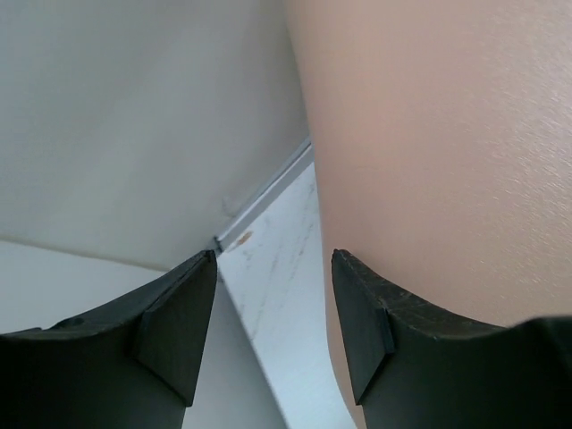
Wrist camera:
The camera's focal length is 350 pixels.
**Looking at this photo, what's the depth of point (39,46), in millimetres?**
Depth: 270 millimetres.

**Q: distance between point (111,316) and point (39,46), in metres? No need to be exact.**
About 0.29 metres, straight-line.

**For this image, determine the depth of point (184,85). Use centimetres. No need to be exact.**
35 centimetres from the camera.

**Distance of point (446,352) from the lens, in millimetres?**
Depth: 47 millimetres.

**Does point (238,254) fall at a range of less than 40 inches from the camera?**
yes

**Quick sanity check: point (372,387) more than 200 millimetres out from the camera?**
no

